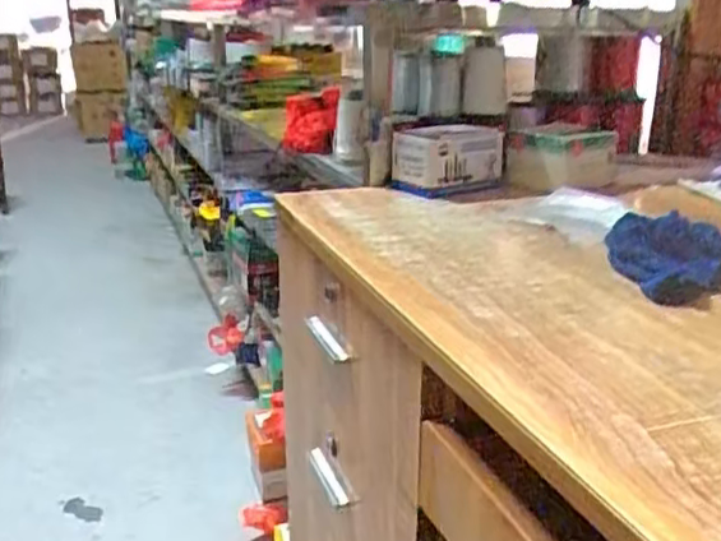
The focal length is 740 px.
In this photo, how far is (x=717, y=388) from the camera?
0.449m

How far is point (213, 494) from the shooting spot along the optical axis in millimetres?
1519

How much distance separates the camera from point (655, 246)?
63.8cm

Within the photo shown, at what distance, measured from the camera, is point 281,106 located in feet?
5.517

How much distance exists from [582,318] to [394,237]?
25.0 centimetres

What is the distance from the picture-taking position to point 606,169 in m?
0.969

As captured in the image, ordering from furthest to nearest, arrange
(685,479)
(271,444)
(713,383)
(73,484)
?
1. (73,484)
2. (271,444)
3. (713,383)
4. (685,479)

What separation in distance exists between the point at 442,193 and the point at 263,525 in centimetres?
82.7

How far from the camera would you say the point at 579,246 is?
2.354ft

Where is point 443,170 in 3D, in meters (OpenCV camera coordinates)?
(0.104, -0.126, 0.925)

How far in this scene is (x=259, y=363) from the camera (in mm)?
1923

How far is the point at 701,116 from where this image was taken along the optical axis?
1.089 meters

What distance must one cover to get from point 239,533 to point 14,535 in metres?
0.464

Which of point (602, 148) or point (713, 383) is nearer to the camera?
point (713, 383)

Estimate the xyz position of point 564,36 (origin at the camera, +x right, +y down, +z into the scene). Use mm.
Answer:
(299, -343, 1077)

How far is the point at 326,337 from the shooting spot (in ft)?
2.497

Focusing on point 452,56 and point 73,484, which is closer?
point 452,56

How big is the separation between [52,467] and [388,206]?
1218mm

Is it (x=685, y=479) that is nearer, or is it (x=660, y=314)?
(x=685, y=479)

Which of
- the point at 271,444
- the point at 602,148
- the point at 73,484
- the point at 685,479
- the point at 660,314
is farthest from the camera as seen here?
the point at 73,484

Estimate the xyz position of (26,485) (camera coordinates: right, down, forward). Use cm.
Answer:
(-72.8, 46.9, 163.2)

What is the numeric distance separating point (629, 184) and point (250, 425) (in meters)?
0.900

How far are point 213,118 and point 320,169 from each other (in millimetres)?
1060
